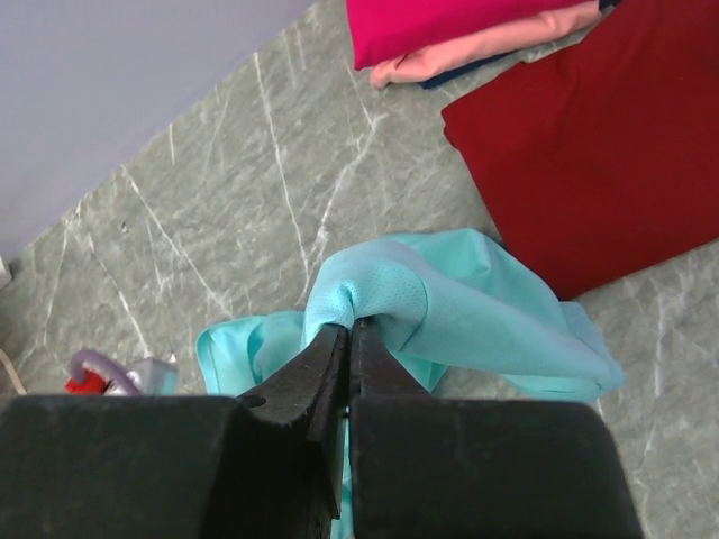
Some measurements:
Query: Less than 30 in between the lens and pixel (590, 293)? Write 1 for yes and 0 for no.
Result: 1
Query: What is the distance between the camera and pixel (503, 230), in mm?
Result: 400
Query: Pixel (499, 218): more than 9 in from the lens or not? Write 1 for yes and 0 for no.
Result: 1
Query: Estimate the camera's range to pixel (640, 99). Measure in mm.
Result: 371
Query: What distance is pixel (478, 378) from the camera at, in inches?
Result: 15.7
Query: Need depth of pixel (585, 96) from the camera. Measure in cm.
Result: 38.9
